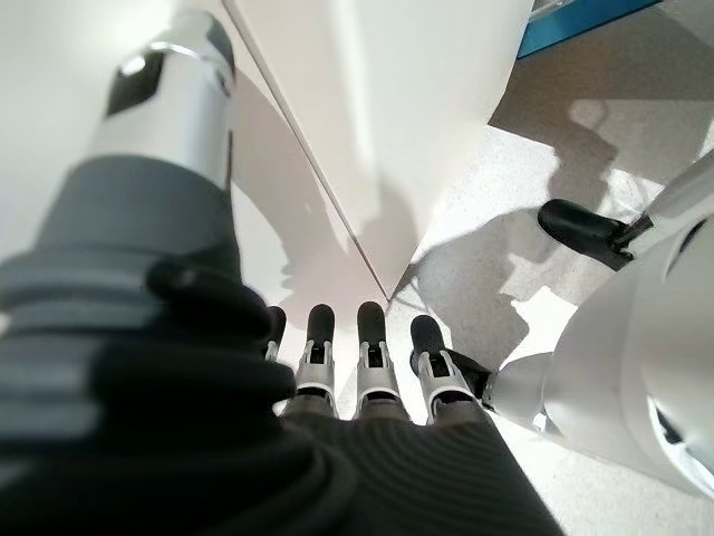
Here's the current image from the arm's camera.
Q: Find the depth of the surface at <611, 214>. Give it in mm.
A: approximately 529 millimetres
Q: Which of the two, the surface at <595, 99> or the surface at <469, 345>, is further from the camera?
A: the surface at <595, 99>
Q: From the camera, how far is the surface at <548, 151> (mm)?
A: approximately 579 millimetres
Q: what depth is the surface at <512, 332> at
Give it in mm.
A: approximately 501 millimetres
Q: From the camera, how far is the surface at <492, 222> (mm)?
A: approximately 557 millimetres
